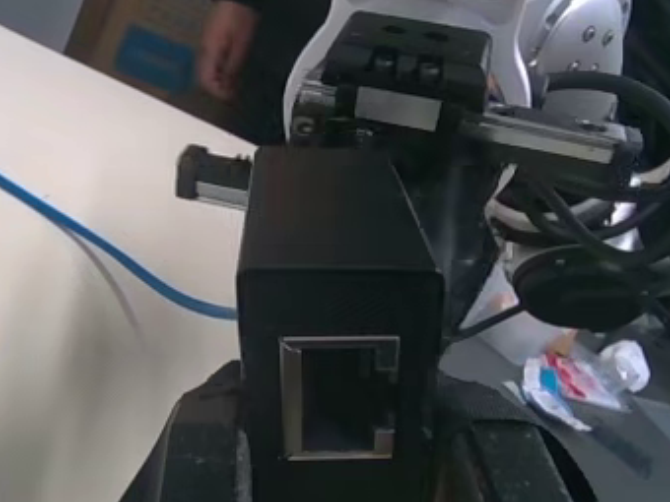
Quick sanity check: the box at x=337, y=247 more than 100 millimeters out from the camera?
No.
Based on this photo, what's the distance between point x=64, y=313 and the box at x=337, y=247?
Approximately 261 millimeters.
Now find how far point x=328, y=451 is from point x=101, y=475.
Approximately 197 millimeters.
I want to know how far point x=345, y=262 is from the camera.
Approximately 79 millimeters.
how far away is point x=75, y=426 from point x=412, y=479
Approximately 213 millimeters.
How far are point x=466, y=408 and point x=345, y=262 from each other?
Approximately 21 millimeters.
